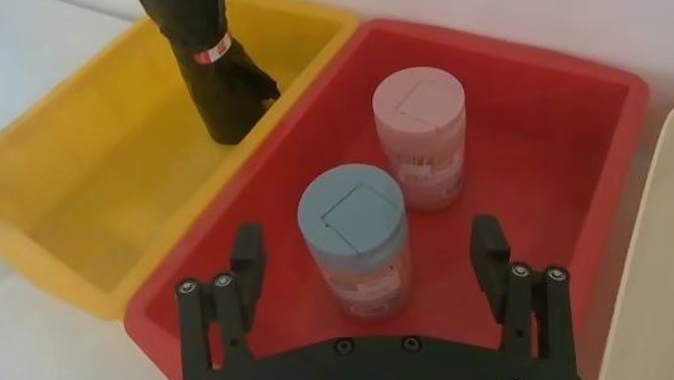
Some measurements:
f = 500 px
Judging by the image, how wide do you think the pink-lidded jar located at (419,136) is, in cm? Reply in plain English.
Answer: In reality, the pink-lidded jar located at (419,136) is 4.6 cm wide.
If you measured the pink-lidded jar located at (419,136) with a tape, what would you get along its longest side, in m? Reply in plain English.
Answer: From one end to the other, the pink-lidded jar located at (419,136) is roughly 0.087 m.
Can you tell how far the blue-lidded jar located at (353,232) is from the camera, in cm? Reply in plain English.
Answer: From where the picture was taken, the blue-lidded jar located at (353,232) is about 21.7 cm away.
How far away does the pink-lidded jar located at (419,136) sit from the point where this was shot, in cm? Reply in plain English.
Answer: The pink-lidded jar located at (419,136) sits 25.5 cm from the camera.
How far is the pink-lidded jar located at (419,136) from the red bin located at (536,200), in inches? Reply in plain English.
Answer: The 3D distance between the pink-lidded jar located at (419,136) and the red bin located at (536,200) comes to 4.0 in.
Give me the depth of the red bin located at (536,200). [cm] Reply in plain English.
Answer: Looking through the camera, the red bin located at (536,200) is about 30.2 cm away.
